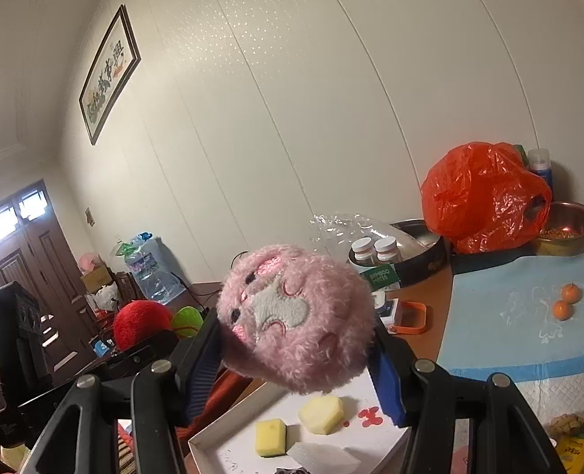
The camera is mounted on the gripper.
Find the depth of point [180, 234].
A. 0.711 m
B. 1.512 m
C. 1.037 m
B
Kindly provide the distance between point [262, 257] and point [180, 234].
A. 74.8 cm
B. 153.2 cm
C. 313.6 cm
B
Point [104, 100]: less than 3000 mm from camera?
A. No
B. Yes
B
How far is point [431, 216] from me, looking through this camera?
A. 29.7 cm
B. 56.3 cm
B
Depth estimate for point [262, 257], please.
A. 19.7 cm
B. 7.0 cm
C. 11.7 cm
C
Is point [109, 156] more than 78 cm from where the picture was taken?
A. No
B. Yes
B
